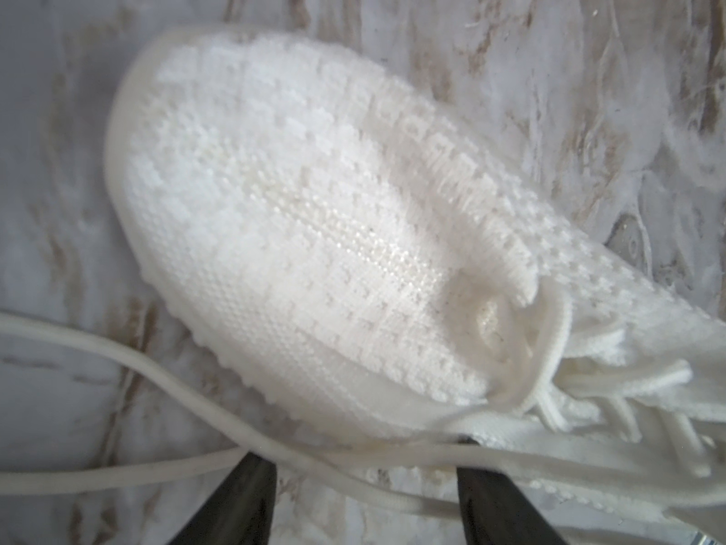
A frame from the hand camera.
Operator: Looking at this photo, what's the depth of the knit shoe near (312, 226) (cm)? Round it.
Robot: Around 6 cm.
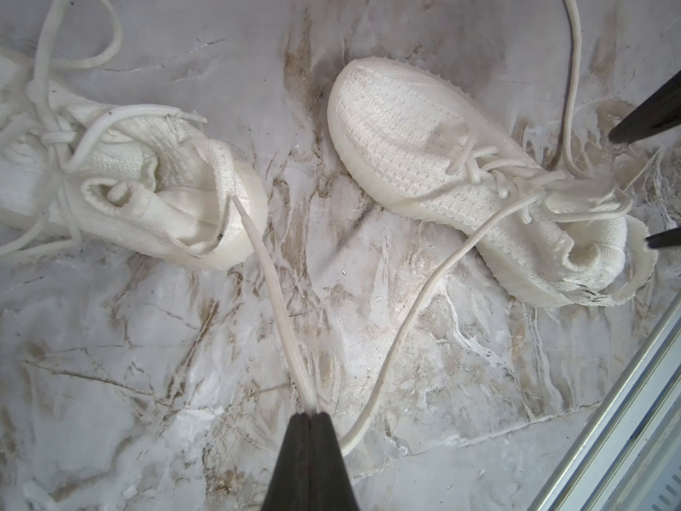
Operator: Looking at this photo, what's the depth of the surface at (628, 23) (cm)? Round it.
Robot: Around 28 cm.
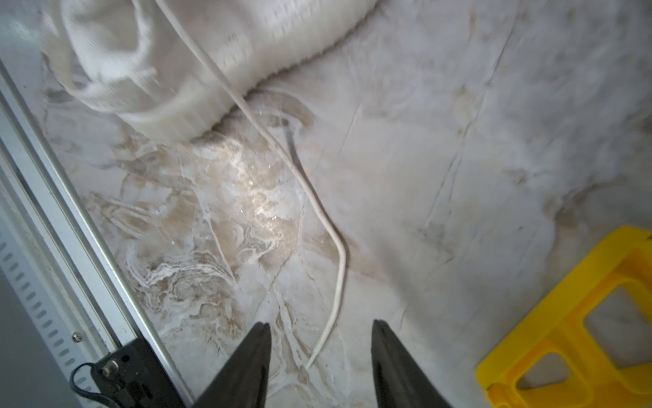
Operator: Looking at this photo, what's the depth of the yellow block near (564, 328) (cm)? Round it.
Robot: Around 14 cm.
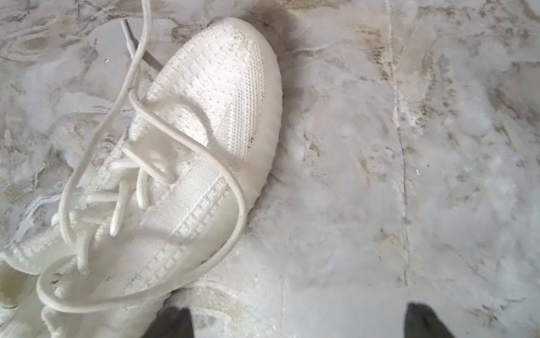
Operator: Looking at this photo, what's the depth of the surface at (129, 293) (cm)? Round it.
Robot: Around 24 cm.
